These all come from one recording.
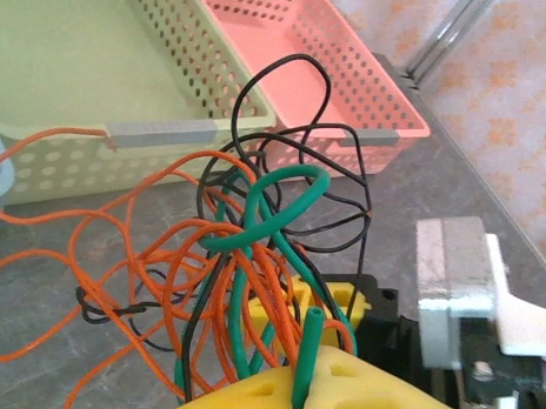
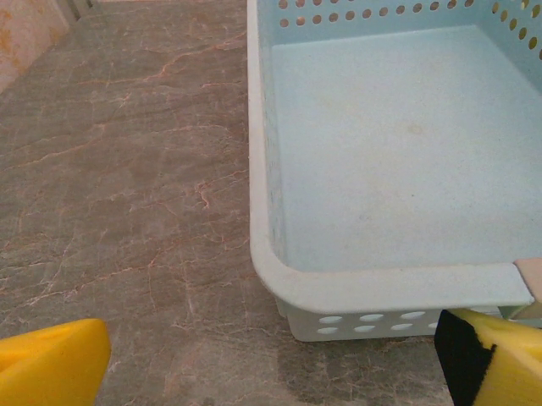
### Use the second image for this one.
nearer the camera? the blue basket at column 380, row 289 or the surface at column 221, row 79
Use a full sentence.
For the blue basket at column 380, row 289 versus the surface at column 221, row 79, closer to the camera is the blue basket at column 380, row 289.

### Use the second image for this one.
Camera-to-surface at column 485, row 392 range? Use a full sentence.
In camera coordinates, the surface at column 485, row 392 has a depth of 0.074 m.

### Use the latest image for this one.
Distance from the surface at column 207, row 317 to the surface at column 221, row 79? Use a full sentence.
Measured point to point, the surface at column 221, row 79 and the surface at column 207, row 317 are 0.209 m apart.

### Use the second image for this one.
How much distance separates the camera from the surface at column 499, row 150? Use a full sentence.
The surface at column 499, row 150 has a depth from the camera of 0.210 m.

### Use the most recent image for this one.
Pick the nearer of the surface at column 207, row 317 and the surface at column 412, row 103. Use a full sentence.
Looking at the surface at column 207, row 317 and the surface at column 412, row 103, what sits nearer the lens is the surface at column 207, row 317.

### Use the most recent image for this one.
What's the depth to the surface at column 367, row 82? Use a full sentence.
The distance from the camera to the surface at column 367, row 82 comes out to 0.265 m.

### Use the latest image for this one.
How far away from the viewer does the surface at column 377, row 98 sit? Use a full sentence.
From the lens, the surface at column 377, row 98 is about 0.251 m away.

